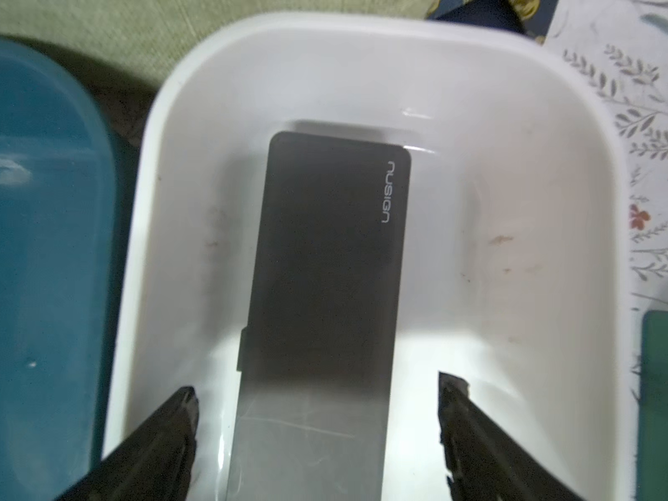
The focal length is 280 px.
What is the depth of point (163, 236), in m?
0.10
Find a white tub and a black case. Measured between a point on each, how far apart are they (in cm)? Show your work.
White tub: at (527, 208), depth ≈ 12.7 cm
Black case: at (328, 269), depth ≈ 12.9 cm
Gap in the image plane ≈ 9.5 cm
Depth gap = 12.9 - 12.7 = 0.2 cm
Straight-line distance = √(gap in the image plane² + depth gap²) = √(9.5² + 0.2²) = 9.5 cm
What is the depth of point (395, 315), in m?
0.13
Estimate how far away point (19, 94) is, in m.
0.11
